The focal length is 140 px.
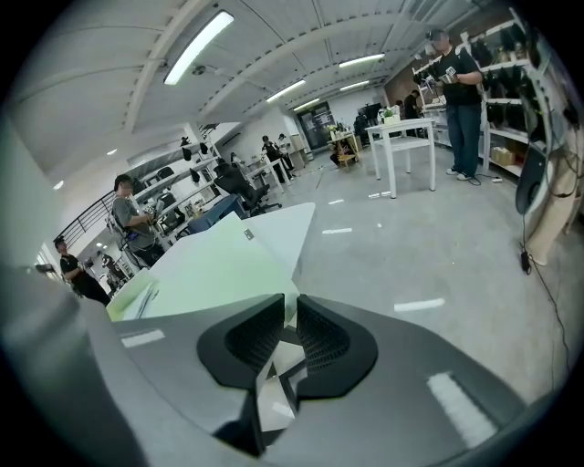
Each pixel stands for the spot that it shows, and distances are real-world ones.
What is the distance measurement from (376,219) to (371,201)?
38.5 cm

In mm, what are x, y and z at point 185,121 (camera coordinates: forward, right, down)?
(2251, -2498, -2500)

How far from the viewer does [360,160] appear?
301.0 centimetres

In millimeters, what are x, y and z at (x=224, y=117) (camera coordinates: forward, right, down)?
(3308, -2104, -3429)

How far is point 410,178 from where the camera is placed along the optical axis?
5.078ft

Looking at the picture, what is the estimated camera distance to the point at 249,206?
2.114 meters

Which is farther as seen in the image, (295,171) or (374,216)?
(295,171)

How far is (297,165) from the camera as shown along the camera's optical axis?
16.250ft

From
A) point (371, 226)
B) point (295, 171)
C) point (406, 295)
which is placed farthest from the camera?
point (295, 171)

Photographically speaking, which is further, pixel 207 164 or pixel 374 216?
pixel 207 164

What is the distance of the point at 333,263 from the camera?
105.2 cm

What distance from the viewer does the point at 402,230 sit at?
38.82 inches

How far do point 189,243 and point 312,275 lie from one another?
0.871m

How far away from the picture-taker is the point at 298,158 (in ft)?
15.706

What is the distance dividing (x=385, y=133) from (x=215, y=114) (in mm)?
4390

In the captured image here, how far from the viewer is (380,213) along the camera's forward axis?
4.189ft

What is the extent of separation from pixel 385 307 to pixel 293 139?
5.265 metres
